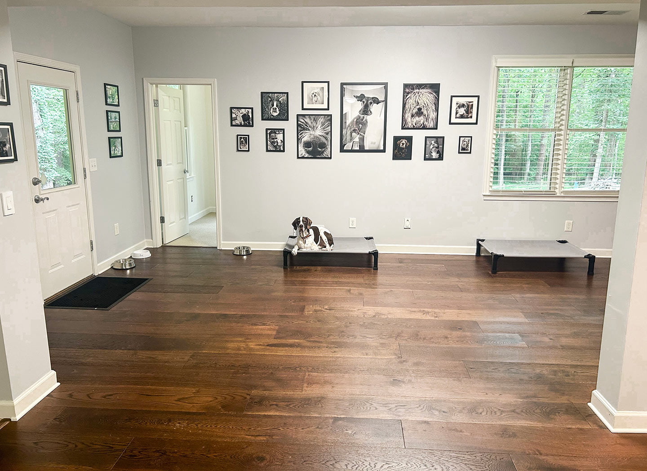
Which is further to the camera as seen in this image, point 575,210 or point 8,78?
point 575,210

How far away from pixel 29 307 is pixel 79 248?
2343 millimetres

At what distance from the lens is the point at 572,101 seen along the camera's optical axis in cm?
561

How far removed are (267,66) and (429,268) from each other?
3.02m

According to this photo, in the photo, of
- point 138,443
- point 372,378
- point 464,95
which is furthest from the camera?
point 464,95

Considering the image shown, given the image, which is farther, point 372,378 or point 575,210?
point 575,210

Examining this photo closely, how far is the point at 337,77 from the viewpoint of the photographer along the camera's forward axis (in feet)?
18.7

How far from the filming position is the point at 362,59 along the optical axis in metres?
5.62

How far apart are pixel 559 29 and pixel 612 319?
4180 mm

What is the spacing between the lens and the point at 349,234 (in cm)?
605

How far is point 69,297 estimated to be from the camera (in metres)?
4.32

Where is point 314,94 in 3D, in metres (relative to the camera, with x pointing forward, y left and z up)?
(5.73, 0.11, 1.68)

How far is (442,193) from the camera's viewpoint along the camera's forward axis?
5859 millimetres

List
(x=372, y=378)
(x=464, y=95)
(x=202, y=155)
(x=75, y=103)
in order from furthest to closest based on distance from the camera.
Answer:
1. (x=202, y=155)
2. (x=464, y=95)
3. (x=75, y=103)
4. (x=372, y=378)

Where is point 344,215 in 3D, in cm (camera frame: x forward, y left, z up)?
(601, -26, 25)

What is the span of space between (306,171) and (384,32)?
184 cm

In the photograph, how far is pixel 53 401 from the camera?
2.68 metres

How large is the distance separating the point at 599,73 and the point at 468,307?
3386 millimetres

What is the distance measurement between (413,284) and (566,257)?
5.94 feet

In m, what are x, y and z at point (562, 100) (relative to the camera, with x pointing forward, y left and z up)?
(5.61, -2.78, 1.57)

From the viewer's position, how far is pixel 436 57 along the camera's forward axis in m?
5.56

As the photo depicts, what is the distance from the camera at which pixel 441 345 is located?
11.3 ft
